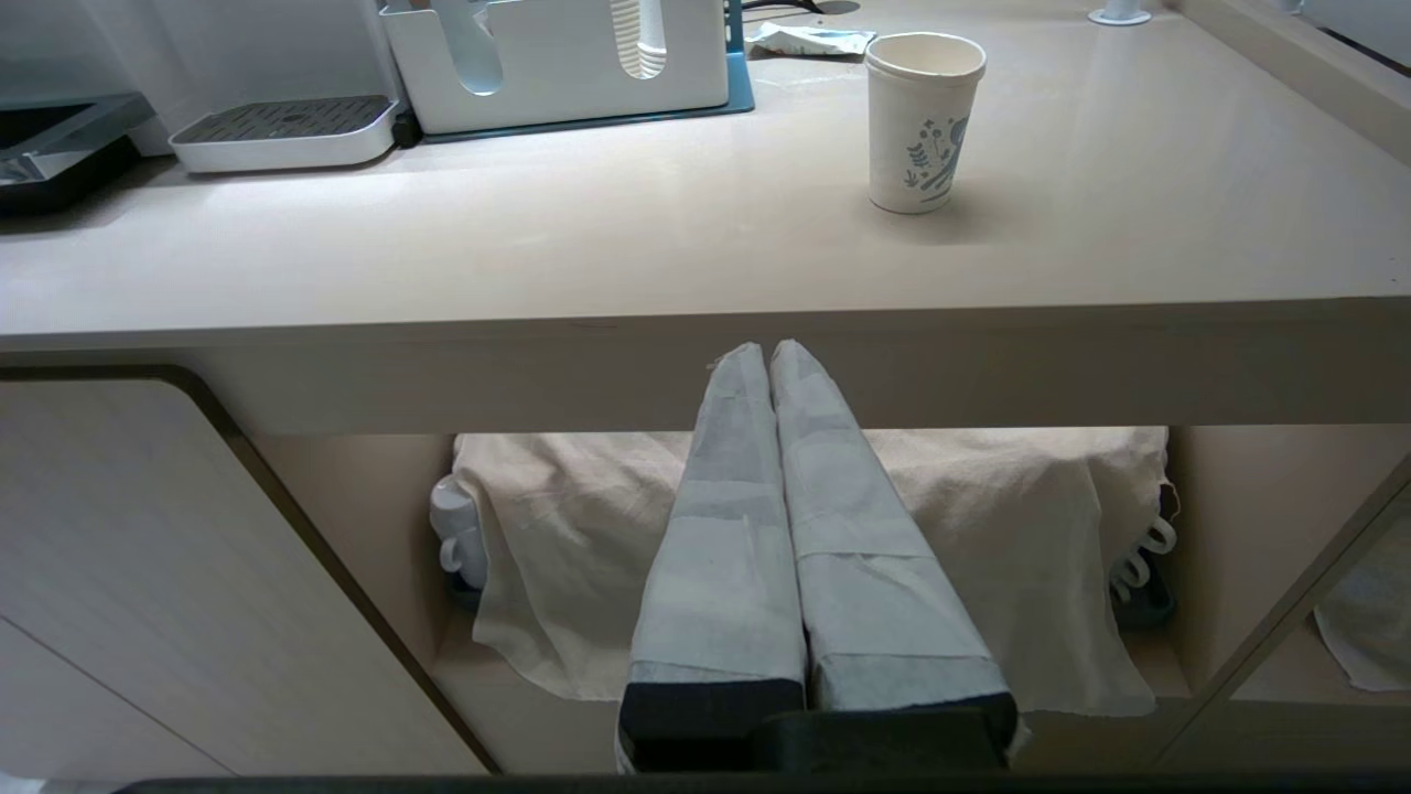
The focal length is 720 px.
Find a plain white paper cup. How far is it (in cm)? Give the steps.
Pixel: (923, 64)
Opposite edges: (870, 122), (967, 122)
Size in pixels = 967 − 870 = 97 px
Real size ≈ 5.7 cm
Distance from the camera = focal length × real size / size in pixels = 720 × 5.7 / 97 = 42.3 cm
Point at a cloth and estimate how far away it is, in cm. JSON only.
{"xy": [1364, 610], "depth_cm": 72.0}
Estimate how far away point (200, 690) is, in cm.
83.8
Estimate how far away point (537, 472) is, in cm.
76.3
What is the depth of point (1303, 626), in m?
0.75
